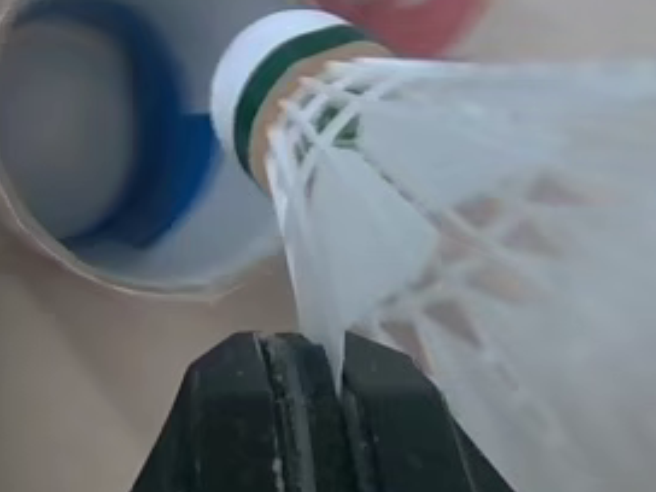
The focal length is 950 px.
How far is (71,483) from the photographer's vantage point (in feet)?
0.756

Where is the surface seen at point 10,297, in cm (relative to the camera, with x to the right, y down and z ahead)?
(-9.5, 1.5, 27.5)

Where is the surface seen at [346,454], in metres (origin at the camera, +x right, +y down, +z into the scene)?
(0.001, 0.015, 0.070)

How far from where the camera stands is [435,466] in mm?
69

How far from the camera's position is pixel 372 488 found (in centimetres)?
6.6

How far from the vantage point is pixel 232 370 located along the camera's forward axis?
7.8 centimetres

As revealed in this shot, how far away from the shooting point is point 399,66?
12.1 centimetres

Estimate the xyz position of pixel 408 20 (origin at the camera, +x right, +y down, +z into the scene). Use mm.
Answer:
(28, -82, 353)

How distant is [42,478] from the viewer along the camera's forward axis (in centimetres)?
22.9

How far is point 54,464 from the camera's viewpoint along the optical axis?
0.234 meters

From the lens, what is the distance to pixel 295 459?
0.224ft

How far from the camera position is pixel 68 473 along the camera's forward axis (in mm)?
232
